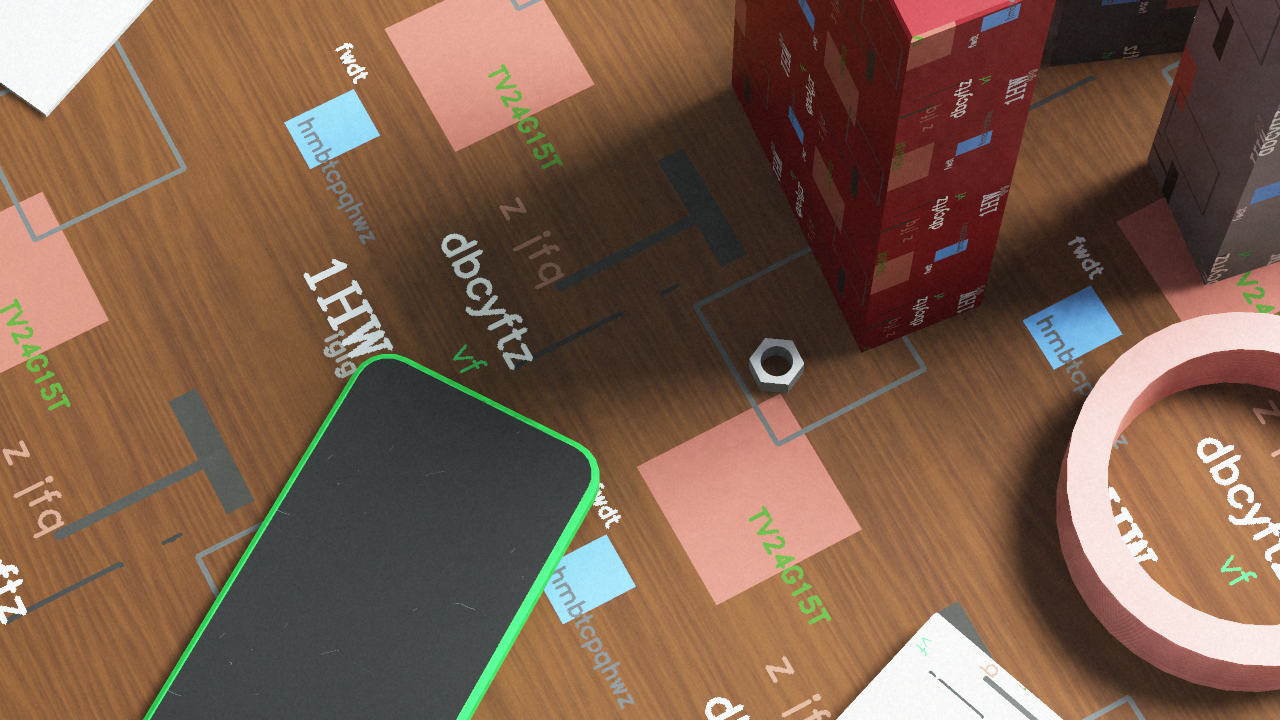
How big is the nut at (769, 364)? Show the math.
Real span ≈ 1.5 cm
Edges: (749, 363), (803, 368)
Apparent span = √((803 - 749)² + (368 - 363)²) = 54 px
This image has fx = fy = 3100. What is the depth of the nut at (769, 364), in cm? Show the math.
Depth = focal length × real span / apparent span = 3100 × 1.5 / 54 = 86.1 cm
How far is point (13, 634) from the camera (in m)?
0.81
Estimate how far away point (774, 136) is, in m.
0.84
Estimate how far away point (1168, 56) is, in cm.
87.6
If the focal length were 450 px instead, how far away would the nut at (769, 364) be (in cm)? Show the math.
Depth = focal length × real span / apparent span = 450 × 1.5 / 54 = 12.5 cm
